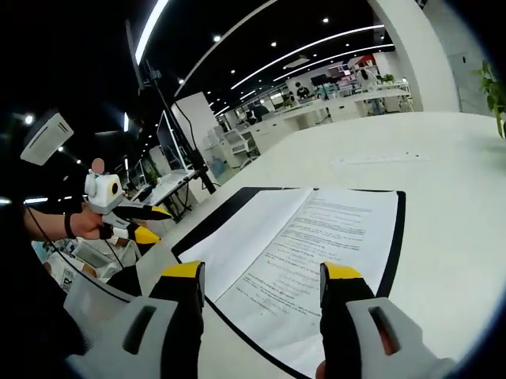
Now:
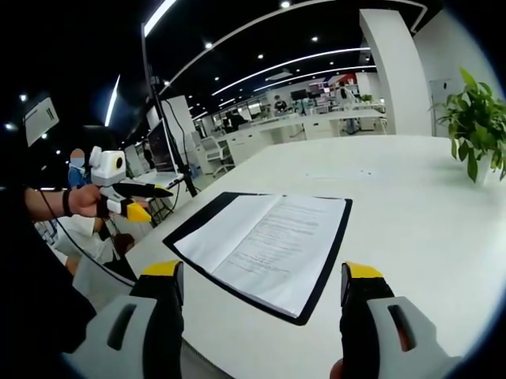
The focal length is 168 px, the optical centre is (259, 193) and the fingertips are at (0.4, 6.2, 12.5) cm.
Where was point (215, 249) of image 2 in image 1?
[225, 266]
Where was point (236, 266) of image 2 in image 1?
[246, 297]
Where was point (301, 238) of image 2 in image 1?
[341, 257]
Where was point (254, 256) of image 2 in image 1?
[271, 283]
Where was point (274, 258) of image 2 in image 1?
[301, 290]
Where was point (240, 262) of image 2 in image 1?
[252, 291]
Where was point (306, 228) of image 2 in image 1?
[348, 239]
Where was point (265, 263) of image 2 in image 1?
[286, 296]
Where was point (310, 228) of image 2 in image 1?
[353, 239]
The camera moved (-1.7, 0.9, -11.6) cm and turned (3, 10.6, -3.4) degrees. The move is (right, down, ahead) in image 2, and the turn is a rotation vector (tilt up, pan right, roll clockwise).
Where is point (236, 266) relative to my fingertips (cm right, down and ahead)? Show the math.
Match in image 1: (246, 297)
Lens distortion: too large to triangulate
Depth by eye ≈ 29.6 cm
Right of the camera ≈ -4.3 cm
Down from the camera ≈ 14.0 cm
From the fingertips = (right, down, depth) - fingertips = (-4.3, 14.0, 29.6) - (0.4, 6.2, 12.5) = (-4.7, 7.8, 17.1) cm
If I closed now, would that point be between the fingertips? no
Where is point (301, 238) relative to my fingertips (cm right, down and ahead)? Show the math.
Match in image 1: (341, 257)
Lens distortion: too large to triangulate
Depth by eye ≈ 31.5 cm
Right of the camera ≈ 8.3 cm
Down from the camera ≈ 9.0 cm
From the fingertips = (right, down, depth) - fingertips = (8.3, 9.0, 31.5) - (0.4, 6.2, 12.5) = (7.9, 2.8, 19.0) cm
If I closed now, would that point be between the fingertips? no
